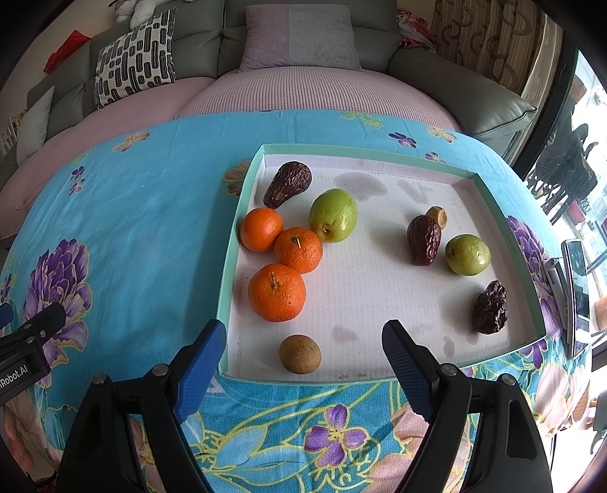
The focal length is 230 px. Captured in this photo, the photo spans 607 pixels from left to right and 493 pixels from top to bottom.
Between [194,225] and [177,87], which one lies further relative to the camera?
[177,87]

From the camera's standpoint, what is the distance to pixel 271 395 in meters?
0.137

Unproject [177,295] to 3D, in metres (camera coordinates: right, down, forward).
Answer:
(-0.104, 0.028, 0.172)

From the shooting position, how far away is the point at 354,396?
13.8cm

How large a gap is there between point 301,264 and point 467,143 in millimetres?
483

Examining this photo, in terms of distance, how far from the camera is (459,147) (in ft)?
1.122

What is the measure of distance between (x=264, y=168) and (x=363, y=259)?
156 millimetres

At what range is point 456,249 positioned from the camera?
6.79 inches

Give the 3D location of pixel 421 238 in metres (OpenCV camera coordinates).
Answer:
(0.100, -0.019, 0.178)

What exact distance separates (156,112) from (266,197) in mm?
537

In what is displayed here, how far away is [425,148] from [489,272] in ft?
0.774

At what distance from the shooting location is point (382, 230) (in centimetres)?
21.3

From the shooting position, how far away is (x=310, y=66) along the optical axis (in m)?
0.562

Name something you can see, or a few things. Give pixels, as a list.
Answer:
- window [569,159]

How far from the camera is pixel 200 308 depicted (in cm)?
16.7

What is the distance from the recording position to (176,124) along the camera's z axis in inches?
13.13

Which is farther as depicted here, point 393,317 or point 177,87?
point 177,87

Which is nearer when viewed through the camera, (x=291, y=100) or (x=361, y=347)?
(x=361, y=347)
